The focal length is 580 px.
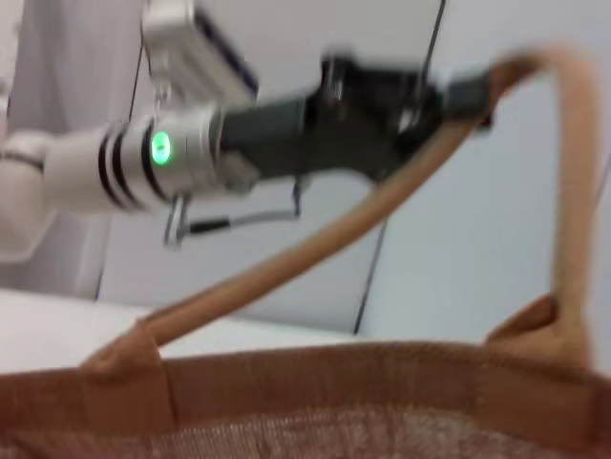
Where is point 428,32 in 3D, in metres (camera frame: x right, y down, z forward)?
(0.157, -0.267, 0.786)

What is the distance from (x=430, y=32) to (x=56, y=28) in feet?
1.59

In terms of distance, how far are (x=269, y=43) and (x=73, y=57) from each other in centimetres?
25.3

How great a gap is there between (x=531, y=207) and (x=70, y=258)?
0.58m

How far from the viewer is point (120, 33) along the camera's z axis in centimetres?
75.3

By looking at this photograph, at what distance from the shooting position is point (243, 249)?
0.85 metres

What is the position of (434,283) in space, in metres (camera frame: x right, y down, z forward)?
(0.163, 0.070, 0.768)

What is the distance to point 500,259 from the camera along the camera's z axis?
64.6cm

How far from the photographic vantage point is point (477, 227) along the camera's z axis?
69.1cm

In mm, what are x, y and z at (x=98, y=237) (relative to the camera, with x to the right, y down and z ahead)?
(-286, 9, 779)

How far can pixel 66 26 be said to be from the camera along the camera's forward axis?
73.8 centimetres

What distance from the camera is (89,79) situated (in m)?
0.76

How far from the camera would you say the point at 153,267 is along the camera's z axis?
813 mm

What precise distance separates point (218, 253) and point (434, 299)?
1.025ft

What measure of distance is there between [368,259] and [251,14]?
40.3 cm

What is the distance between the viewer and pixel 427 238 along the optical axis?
31.37 inches

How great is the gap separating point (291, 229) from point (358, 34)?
0.940 ft

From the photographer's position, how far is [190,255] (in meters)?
0.82
